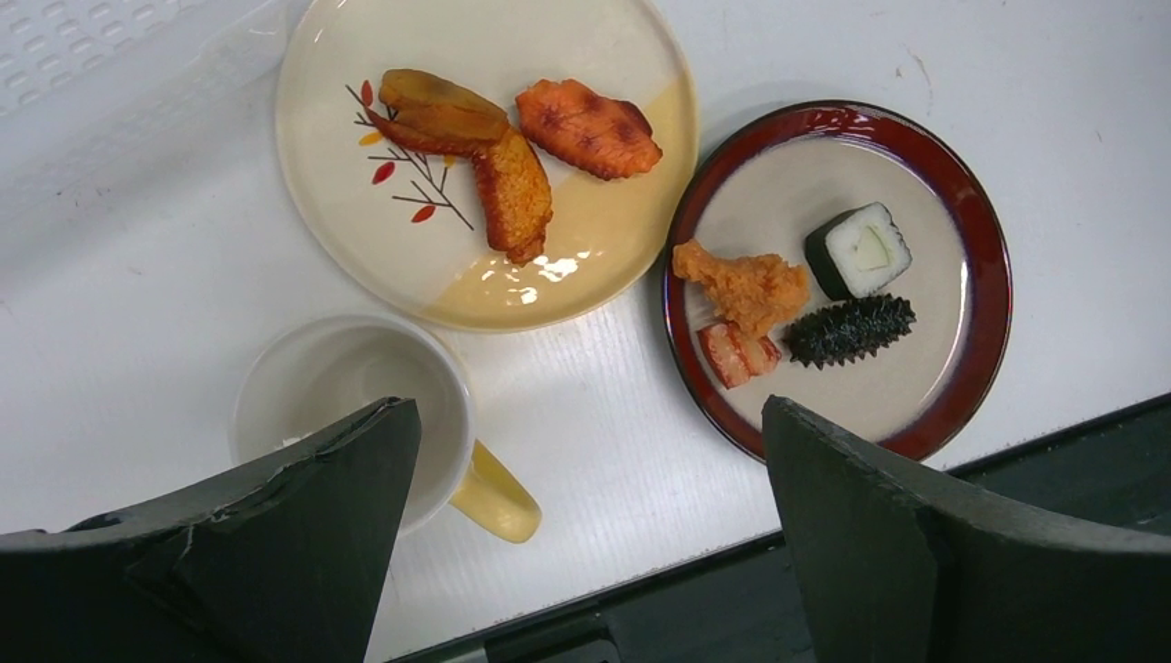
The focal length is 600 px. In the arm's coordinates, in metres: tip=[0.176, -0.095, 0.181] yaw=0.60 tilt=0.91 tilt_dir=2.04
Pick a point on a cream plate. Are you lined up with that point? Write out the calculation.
Cream plate: at (608, 55)
Spot straight below the gripper: (538, 381)
Offset right in the image ~ 0.035 m
Offset up in the image ~ 0.172 m
Image right, in the arm's axes = (cos(yaw), sin(yaw)) = (cos(0.60), sin(0.60)) = (0.825, 0.565)
Image up, in the arm's axes = (-sin(yaw), cos(yaw)) = (-0.565, 0.825)
Move = offset right * image right + offset up * image up = 0.035 * (0.825, 0.565) + 0.172 * (-0.565, 0.825) = (-0.068, 0.162) m
Target = tip + move = (0.176, -0.095) + (-0.068, 0.162) = (0.108, 0.067) m
Length of the move = sqrt((-0.068)**2 + 0.162**2) = 0.176 m
Lined up (within 0.02 m)? 0.176 >= 0.02, so no
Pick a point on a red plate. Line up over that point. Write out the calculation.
Red plate: at (988, 276)
Spot straight below the gripper: (538, 381)
Offset right in the image ~ 0.253 m
Offset up in the image ~ 0.058 m
Image right, in the arm's axes = (cos(yaw), sin(yaw)) = (cos(0.60), sin(0.60)) = (0.825, 0.565)
Image up, in the arm's axes = (-sin(yaw), cos(yaw)) = (-0.565, 0.825)
Move = offset right * image right + offset up * image up = 0.253 * (0.825, 0.565) + 0.058 * (-0.565, 0.825) = (0.176, 0.191) m
Target = tip + move = (0.176, -0.095) + (0.176, 0.191) = (0.352, 0.096) m
Length of the move = sqrt(0.176**2 + 0.191**2) = 0.260 m
Already lined up (within 0.02 m)? 0.260 >= 0.02, so no
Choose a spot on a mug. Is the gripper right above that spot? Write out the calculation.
Mug: at (332, 387)
Spot straight below the gripper: (538, 381)
Offset right in the image ~ -0.083 m
Offset up in the image ~ 0.002 m
Image right, in the arm's axes = (cos(yaw), sin(yaw)) = (cos(0.60), sin(0.60)) = (0.825, 0.565)
Image up, in the arm's axes = (-sin(yaw), cos(yaw)) = (-0.565, 0.825)
Move = offset right * image right + offset up * image up = -0.083 * (0.825, 0.565) + 0.002 * (-0.565, 0.825) = (-0.070, -0.045) m
Target = tip + move = (0.176, -0.095) + (-0.070, -0.045) = (0.106, -0.140) m
Length of the move = sqrt((-0.070)**2 + (-0.045)**2) = 0.083 m
Lined up (within 0.02 m)? 0.083 >= 0.02, so no
